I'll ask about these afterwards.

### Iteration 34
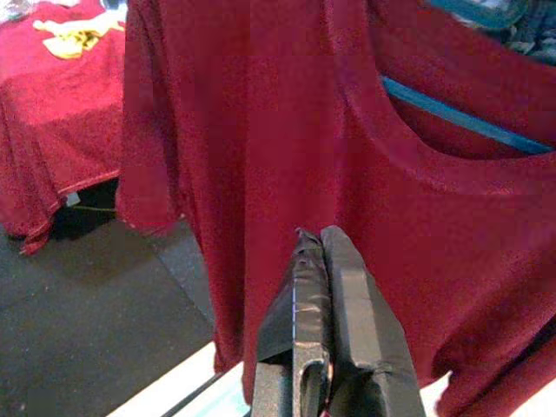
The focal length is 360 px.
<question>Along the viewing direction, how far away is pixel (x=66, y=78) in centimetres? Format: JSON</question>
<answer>{"value_cm": 100.6}</answer>
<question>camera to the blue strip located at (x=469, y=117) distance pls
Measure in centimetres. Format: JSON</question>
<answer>{"value_cm": 19.3}</answer>
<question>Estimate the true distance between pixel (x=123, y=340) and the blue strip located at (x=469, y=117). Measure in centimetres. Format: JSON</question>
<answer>{"value_cm": 96.0}</answer>
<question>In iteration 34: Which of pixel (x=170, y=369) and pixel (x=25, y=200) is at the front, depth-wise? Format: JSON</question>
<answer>{"value": "pixel (x=170, y=369)"}</answer>
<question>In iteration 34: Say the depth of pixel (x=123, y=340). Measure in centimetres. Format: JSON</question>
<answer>{"value_cm": 90.8}</answer>

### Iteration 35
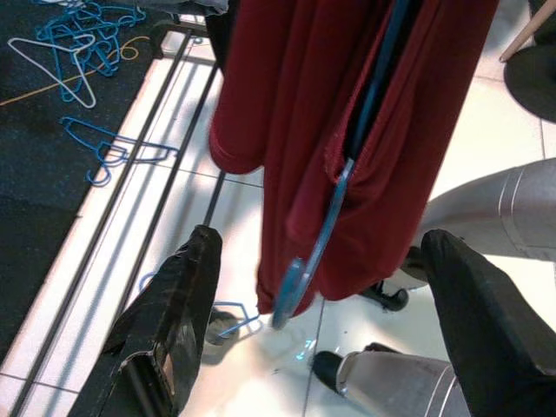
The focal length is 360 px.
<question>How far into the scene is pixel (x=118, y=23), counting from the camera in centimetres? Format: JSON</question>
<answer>{"value_cm": 109.7}</answer>
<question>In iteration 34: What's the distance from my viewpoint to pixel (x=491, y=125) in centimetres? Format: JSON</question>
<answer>{"value_cm": 19.2}</answer>
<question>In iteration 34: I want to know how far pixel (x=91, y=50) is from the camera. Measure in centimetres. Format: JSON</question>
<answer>{"value_cm": 106.6}</answer>
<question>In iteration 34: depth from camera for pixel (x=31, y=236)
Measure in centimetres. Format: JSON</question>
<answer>{"value_cm": 106.1}</answer>
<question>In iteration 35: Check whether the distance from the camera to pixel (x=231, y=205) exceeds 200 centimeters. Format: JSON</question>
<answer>{"value": false}</answer>
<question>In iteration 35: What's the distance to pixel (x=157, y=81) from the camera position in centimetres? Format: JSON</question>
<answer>{"value_cm": 103.3}</answer>
